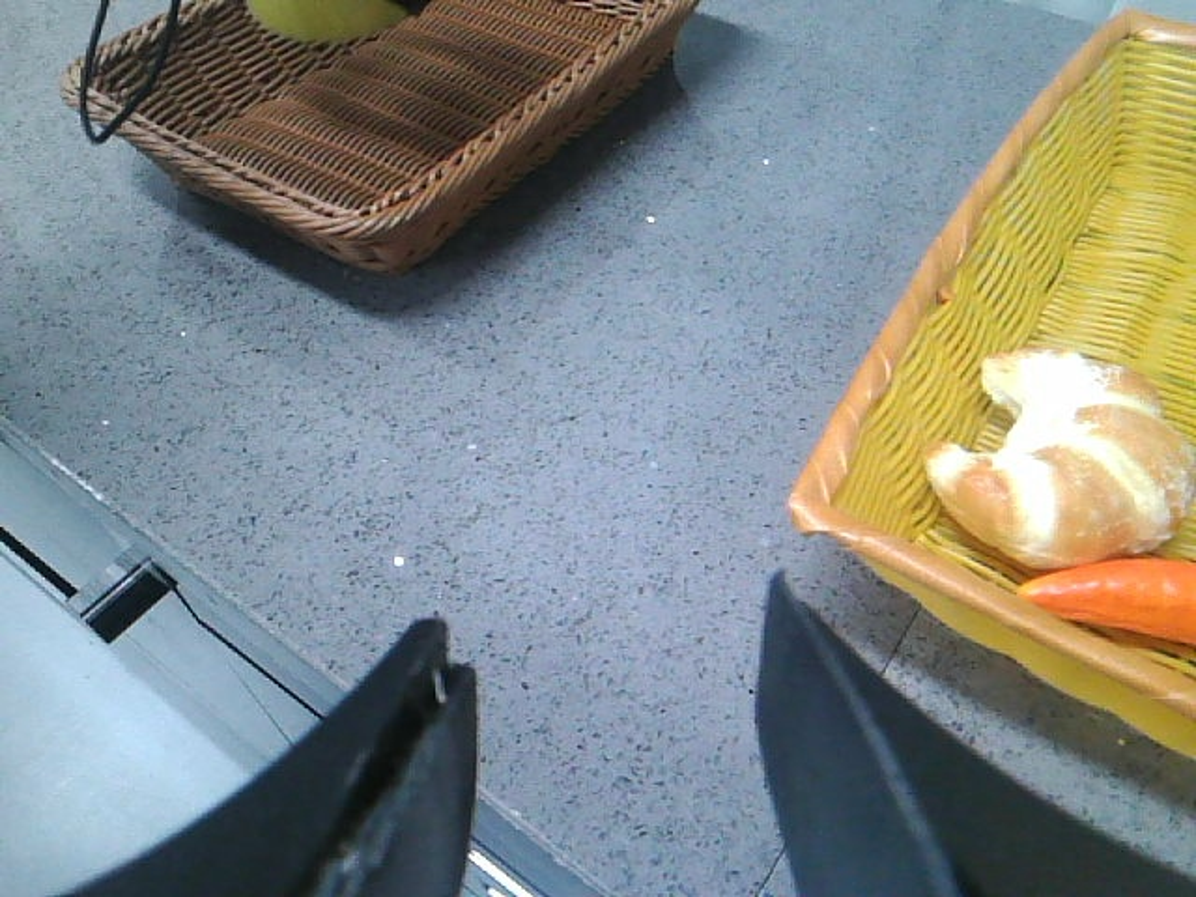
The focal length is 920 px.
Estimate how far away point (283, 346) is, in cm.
45.0
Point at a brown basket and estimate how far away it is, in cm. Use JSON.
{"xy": [413, 131], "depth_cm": 54.4}
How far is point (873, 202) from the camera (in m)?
0.508
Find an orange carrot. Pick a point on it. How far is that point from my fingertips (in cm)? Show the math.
Where the fingertips would meet: at (615, 679), depth ≈ 11.7 cm
Orange carrot: at (1122, 595), depth ≈ 30.5 cm
Forward = object depth − fingertip depth = 30.5 − 11.7 = 18.8 cm
Right of the fingertips ≈ 17.1 cm
Down from the fingertips ≈ 2.3 cm
Distance = √(forward² + right² + down²) = √(18.8² + 17.1² + 2.3²) = 25.5 cm
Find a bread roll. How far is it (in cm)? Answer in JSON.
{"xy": [1066, 458], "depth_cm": 31.9}
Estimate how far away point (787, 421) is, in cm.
40.9
